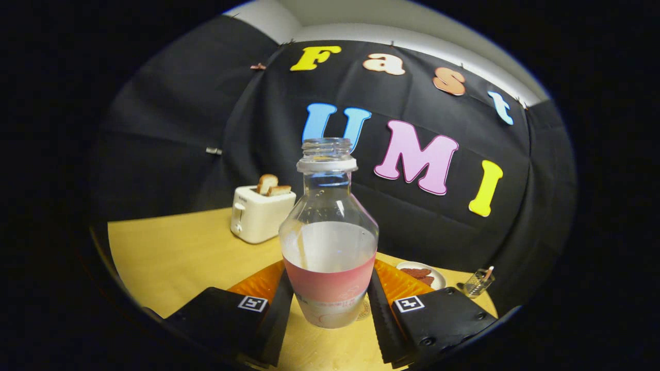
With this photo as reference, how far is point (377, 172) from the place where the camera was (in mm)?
731

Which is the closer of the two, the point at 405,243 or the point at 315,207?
the point at 315,207

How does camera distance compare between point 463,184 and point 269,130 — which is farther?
point 269,130

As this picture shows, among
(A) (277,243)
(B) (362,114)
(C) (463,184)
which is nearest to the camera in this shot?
(A) (277,243)

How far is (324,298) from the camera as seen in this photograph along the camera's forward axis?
0.090m

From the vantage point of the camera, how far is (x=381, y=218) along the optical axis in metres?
0.734

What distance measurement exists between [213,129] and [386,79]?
1.146 m

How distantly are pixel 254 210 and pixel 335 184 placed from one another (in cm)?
42.4

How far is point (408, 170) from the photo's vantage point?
0.691 metres

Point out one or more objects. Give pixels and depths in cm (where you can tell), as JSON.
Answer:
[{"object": "cream toaster", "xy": [260, 215], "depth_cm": 45.0}, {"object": "yellow table", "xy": [170, 257]}, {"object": "white plate", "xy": [439, 279], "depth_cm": 42.3}, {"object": "small clear glass cup", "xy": [476, 282]}, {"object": "small round patterned coaster", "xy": [364, 309]}, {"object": "clear bottle", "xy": [330, 241]}]

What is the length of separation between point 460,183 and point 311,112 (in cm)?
84.9

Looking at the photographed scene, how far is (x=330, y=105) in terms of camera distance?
2.540 ft

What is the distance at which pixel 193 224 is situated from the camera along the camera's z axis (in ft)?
1.399

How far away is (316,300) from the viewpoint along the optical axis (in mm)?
92

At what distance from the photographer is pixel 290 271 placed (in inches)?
3.78

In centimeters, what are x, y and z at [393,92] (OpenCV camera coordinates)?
(29.6, -58.4, 68.3)

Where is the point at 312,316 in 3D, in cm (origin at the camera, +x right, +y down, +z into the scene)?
(-2.0, 12.2, 10.6)

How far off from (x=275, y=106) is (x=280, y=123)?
156 mm
